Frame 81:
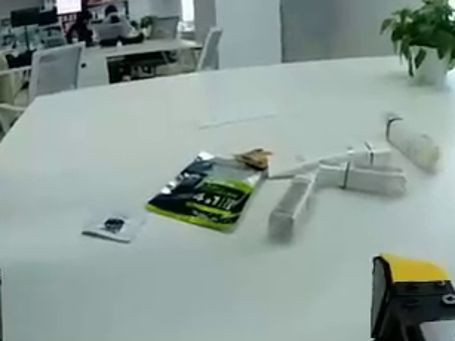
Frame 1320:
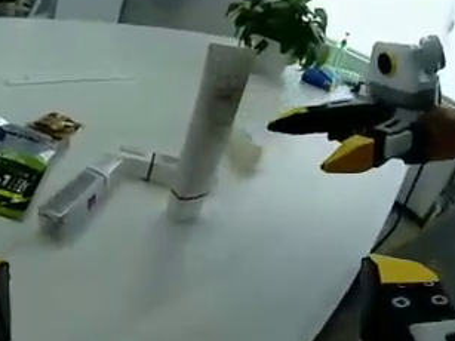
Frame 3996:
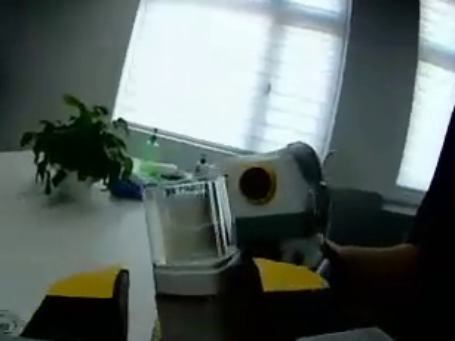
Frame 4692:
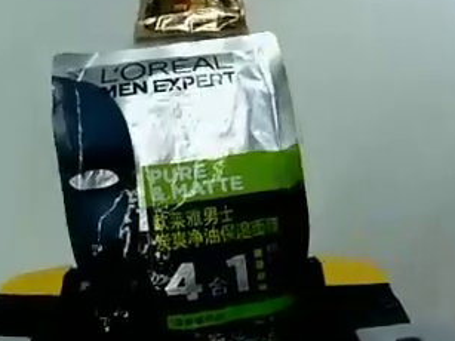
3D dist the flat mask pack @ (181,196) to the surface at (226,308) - 0.05 m
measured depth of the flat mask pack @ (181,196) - 0.13 m
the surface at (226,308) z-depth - 0.12 m
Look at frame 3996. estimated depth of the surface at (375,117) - 2.32 m
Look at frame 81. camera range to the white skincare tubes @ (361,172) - 0.38 m
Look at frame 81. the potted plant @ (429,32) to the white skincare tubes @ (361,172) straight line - 0.78 m
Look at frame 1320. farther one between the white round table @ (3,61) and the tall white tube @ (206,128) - The white round table
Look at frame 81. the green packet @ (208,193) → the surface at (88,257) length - 0.17 m
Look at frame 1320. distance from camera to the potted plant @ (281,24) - 0.97 m
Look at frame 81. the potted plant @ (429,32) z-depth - 0.80 m
